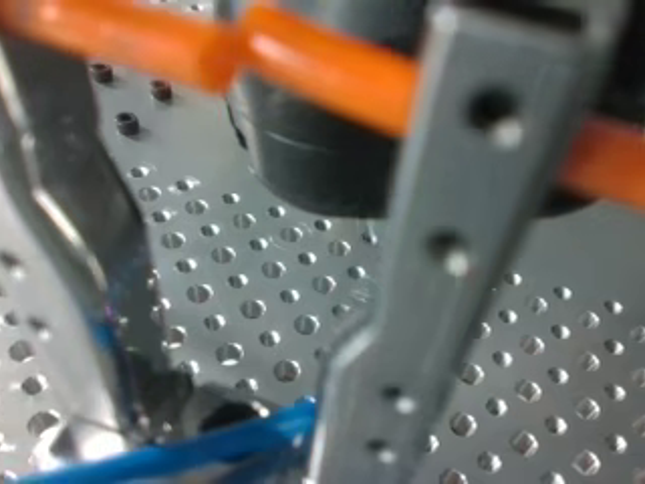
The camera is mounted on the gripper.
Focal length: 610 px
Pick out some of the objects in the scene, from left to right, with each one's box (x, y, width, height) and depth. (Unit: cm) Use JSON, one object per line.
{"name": "black screw", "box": [91, 63, 24, 22], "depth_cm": 29.5}
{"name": "black screw", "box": [115, 113, 26, 24], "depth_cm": 27.3}
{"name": "black screw", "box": [151, 81, 22, 22], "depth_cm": 29.4}

